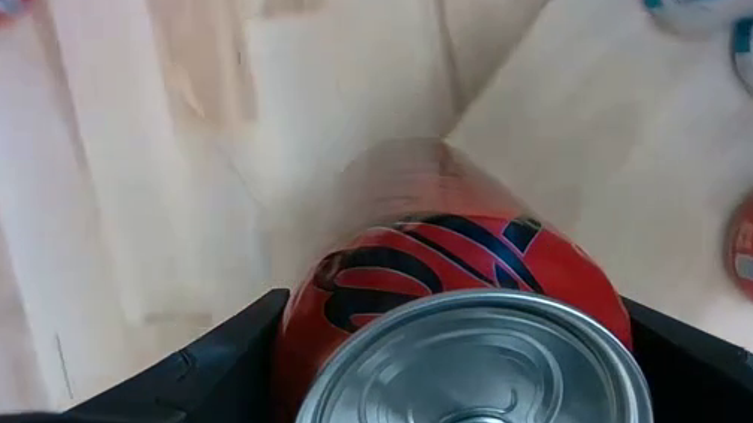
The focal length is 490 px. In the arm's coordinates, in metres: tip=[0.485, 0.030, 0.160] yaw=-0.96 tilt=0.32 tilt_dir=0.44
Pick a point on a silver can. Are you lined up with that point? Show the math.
Silver can: pixel (477, 407)
Spot straight below the gripper: (459, 316)
Offset right in the image ≈ -0.003 m
Offset up in the image ≈ -0.005 m
Image right, in the arm's axes = (cos(yaw), sin(yaw)) = (cos(-0.96), sin(-0.96)) = (0.574, -0.819)
Image up, in the arm's axes = (-sin(yaw), cos(yaw)) = (0.819, 0.574)
Move = offset right × image right + offset up × image up = -0.003 × (0.574, -0.819) + (-0.005) × (0.819, 0.574) = (-0.006, 0.000) m
Target = tip + move = (0.485, 0.030) + (-0.006, 0.000) = (0.479, 0.030) m
Length of the move = √((-0.006)² + 0.000²) = 0.006 m
Lined up (within 0.02 m)? 0.006 < 0.02, so yes
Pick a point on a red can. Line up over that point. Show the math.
Red can: pixel (442, 235)
Spot straight below the gripper: (459, 316)
Offset right in the image ≈ -0.007 m
Offset up in the image ≈ 0.020 m
Image right, in the arm's axes = (cos(yaw), sin(yaw)) = (cos(-0.96), sin(-0.96)) = (0.574, -0.819)
Image up, in the arm's axes = (-sin(yaw), cos(yaw)) = (0.819, 0.574)
Move = offset right × image right + offset up × image up = -0.007 × (0.574, -0.819) + 0.020 × (0.819, 0.574) = (0.012, 0.017) m
Target = tip + move = (0.485, 0.030) + (0.012, 0.017) = (0.497, 0.047) m
Length of the move = √(0.012² + 0.017²) = 0.021 m
Lined up before moving (within 0.02 m)? 0.021 ≥ 0.02, so no
